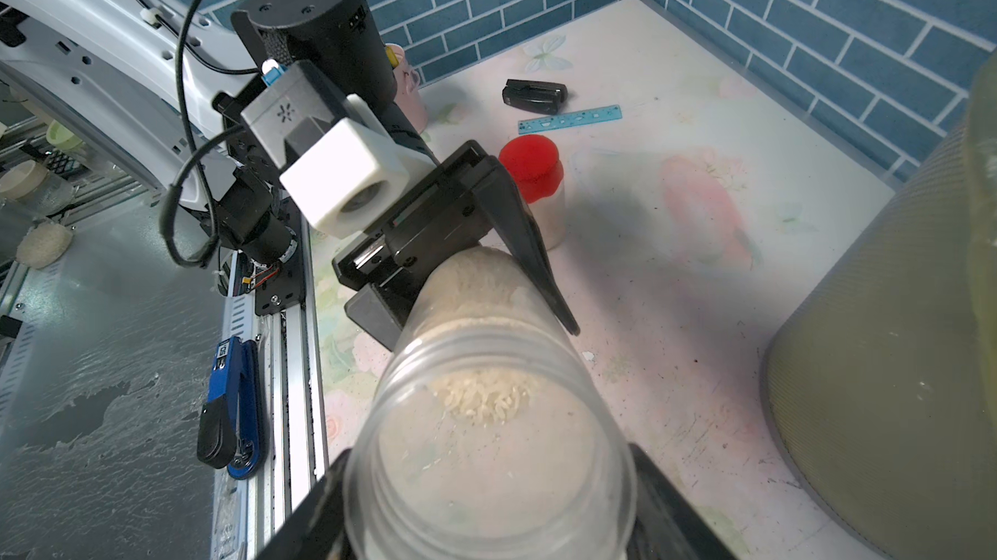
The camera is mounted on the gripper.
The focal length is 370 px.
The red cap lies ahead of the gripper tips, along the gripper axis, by 33.6 cm.
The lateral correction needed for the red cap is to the right.
